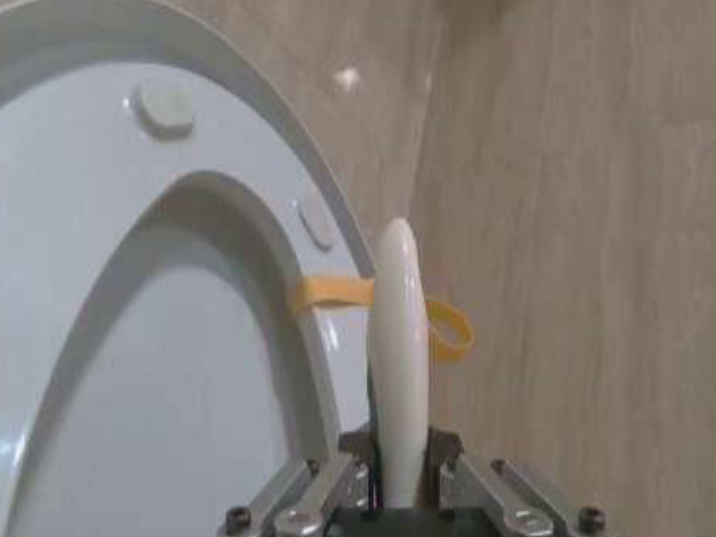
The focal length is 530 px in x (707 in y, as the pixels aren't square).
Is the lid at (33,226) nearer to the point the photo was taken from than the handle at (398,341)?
No.

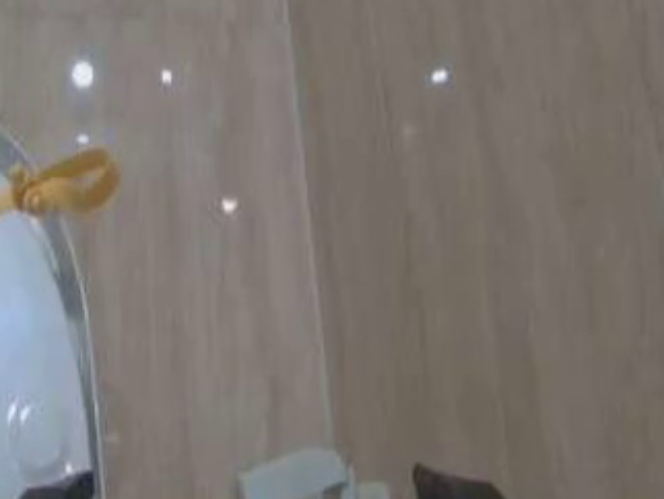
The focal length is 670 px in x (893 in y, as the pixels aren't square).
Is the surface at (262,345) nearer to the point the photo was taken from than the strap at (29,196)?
No.

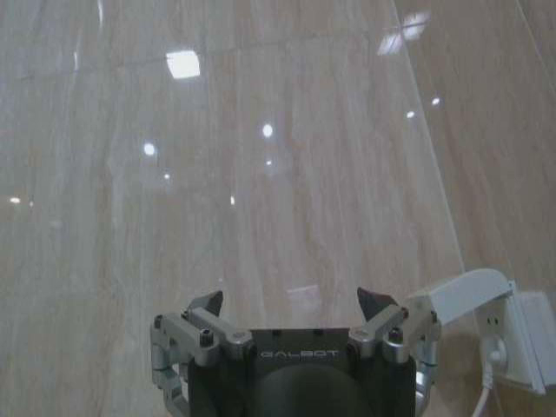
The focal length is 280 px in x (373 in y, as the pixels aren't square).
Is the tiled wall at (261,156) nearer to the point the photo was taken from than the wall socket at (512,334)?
No.

